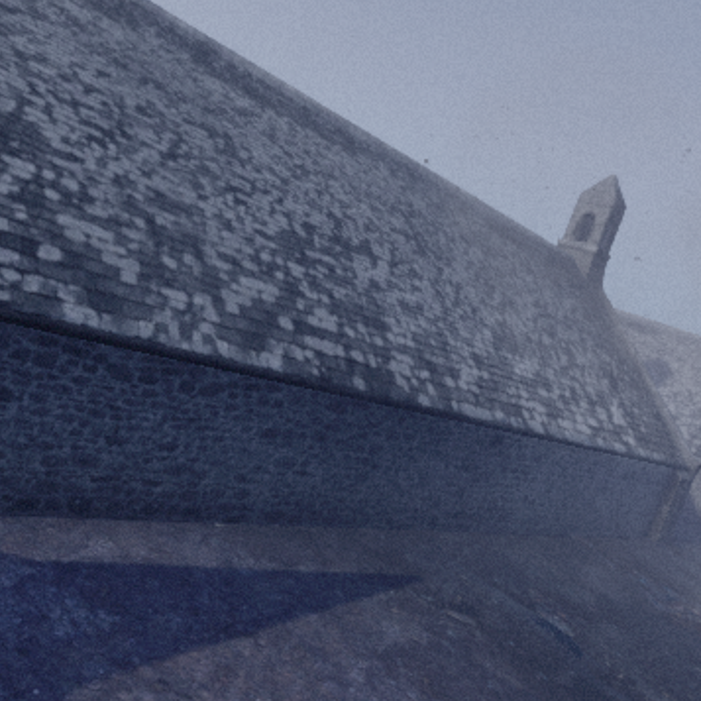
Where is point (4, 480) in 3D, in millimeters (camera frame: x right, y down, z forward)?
(-4829, 1736, 8987)

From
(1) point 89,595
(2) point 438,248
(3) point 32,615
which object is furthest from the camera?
(2) point 438,248

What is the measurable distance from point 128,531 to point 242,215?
609 centimetres

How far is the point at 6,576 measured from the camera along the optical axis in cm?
809

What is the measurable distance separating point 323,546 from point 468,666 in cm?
317

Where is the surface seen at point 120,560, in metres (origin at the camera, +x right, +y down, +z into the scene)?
(-3.28, 2.88, 9.42)

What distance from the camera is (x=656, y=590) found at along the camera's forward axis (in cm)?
1904

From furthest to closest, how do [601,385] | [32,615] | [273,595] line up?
[601,385]
[273,595]
[32,615]

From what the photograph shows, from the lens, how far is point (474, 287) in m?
18.7

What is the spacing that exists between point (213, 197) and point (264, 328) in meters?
2.98

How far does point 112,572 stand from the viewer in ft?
29.8

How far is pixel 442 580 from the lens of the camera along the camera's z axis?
13543 mm

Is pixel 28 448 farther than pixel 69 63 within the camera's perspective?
No

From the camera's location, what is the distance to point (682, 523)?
30.6 metres

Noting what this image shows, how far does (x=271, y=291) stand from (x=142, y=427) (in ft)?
11.5

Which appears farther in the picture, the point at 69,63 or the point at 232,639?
the point at 69,63

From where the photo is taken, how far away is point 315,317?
12580 mm

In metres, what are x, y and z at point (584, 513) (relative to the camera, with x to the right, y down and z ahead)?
(7.15, 4.79, 20.92)

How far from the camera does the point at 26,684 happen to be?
22.4ft

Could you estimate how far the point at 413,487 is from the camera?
49.2 feet

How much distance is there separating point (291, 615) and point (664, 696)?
750cm

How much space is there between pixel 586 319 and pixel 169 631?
67.0ft

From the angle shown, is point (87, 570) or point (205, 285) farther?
point (205, 285)
